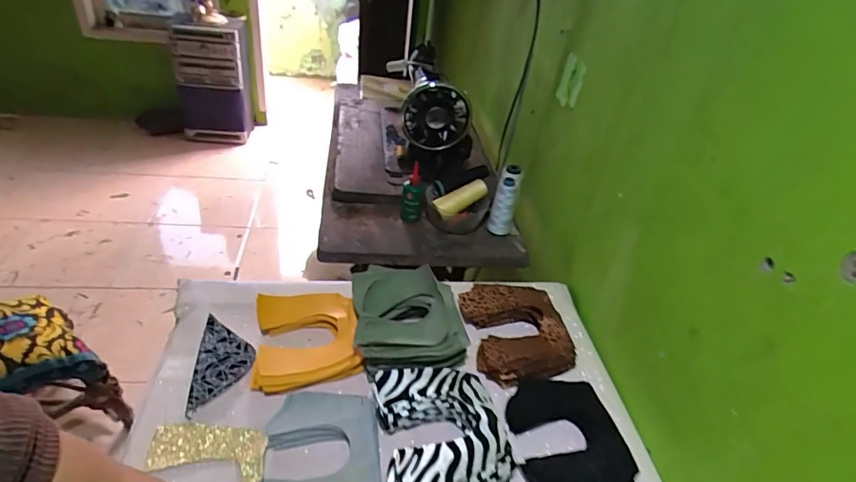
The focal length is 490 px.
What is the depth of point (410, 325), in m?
0.649
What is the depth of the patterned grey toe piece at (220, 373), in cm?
63.5
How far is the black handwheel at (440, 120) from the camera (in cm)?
98.8
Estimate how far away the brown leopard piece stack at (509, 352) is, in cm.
72.2
